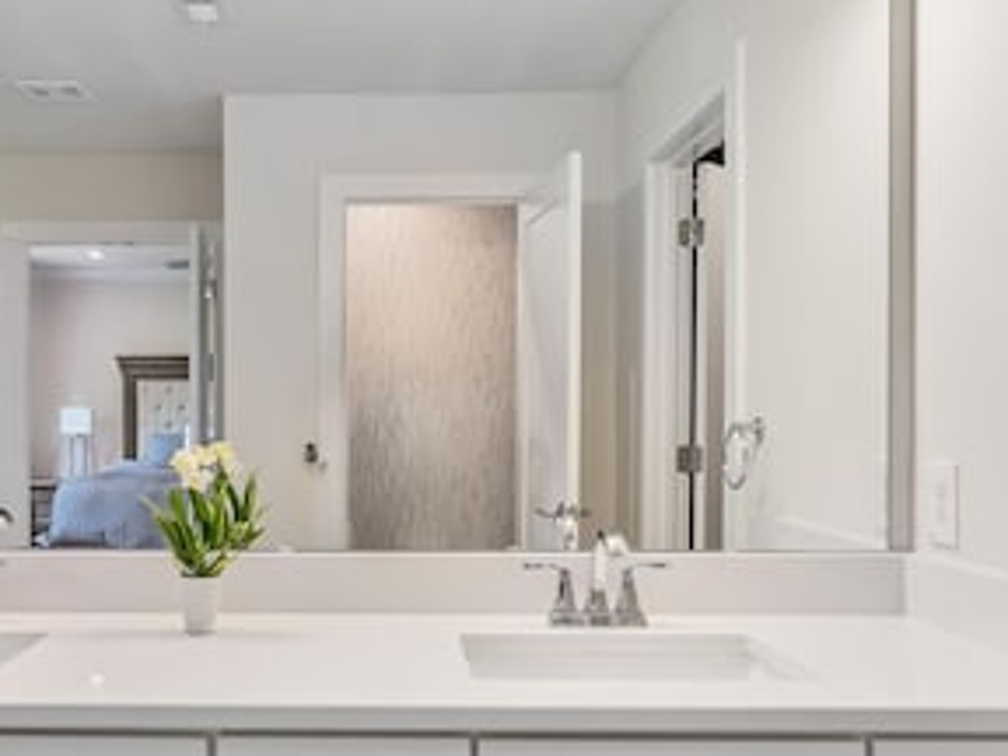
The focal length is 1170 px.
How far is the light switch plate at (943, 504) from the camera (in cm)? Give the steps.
Edge pixels: (941, 459), (941, 549)
Actual span ≈ 13.7 cm
Apparent span = 549 - 459 = 90 px
Distance = focal length × actual span / apparent span = 1170 × 13.7 / 90 = 178.1 cm
